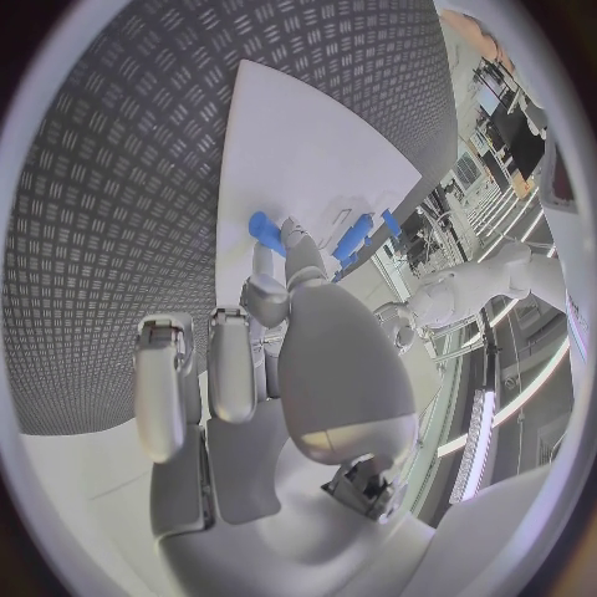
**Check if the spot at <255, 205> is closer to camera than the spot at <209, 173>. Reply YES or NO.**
NO.

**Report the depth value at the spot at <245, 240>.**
12.6 centimeters or so.

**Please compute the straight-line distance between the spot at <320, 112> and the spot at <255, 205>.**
6.2 centimeters

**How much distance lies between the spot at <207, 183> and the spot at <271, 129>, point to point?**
About 4.0 centimeters apart.

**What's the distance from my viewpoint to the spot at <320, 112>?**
Depth: 7.1 centimeters.

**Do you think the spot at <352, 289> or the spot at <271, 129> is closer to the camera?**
The spot at <271, 129> is closest.

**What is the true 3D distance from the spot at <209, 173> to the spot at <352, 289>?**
Around 127.3 centimeters, point to point.

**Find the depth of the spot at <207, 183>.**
That's 7.4 centimeters.

